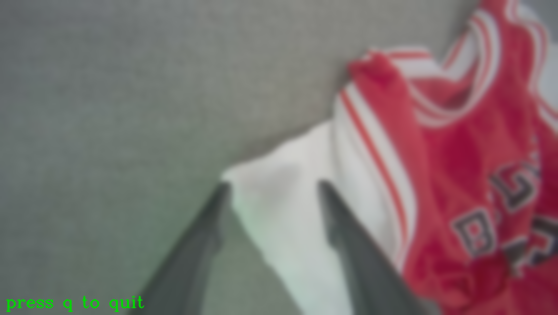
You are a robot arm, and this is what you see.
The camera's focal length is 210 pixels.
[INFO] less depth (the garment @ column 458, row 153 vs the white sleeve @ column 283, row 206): the white sleeve
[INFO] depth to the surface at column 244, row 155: 13.3 cm
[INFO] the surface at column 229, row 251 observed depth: 13.2 cm
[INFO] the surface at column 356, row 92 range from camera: 13.6 cm
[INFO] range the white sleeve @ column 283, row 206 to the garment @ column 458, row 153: 14.3 cm
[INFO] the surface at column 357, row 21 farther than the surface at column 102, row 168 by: 4.7 cm
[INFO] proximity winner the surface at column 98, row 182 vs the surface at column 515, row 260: the surface at column 98, row 182
